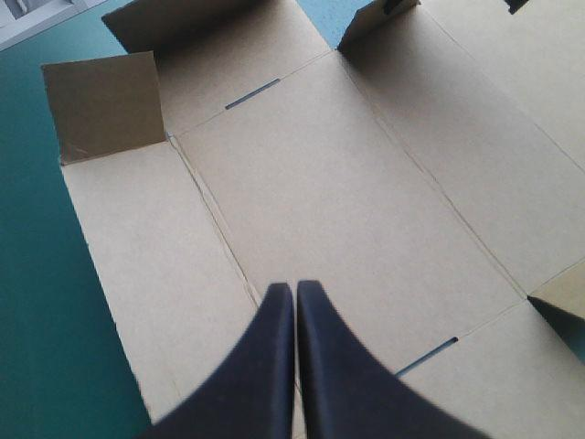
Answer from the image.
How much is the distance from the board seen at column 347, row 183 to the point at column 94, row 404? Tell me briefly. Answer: Straight line: 0.271 m.
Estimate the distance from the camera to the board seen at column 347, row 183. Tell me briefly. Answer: About 0.412 m from the camera.
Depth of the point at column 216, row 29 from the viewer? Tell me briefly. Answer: Close to 0.511 m.
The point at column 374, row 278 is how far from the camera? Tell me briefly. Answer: It's about 0.361 m away.
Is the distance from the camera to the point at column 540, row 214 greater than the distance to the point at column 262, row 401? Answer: Yes
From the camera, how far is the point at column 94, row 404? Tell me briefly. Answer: Looks like 0.346 m.
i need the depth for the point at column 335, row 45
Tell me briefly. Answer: It's roughly 0.511 m from the lens.
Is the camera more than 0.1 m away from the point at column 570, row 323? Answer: Yes
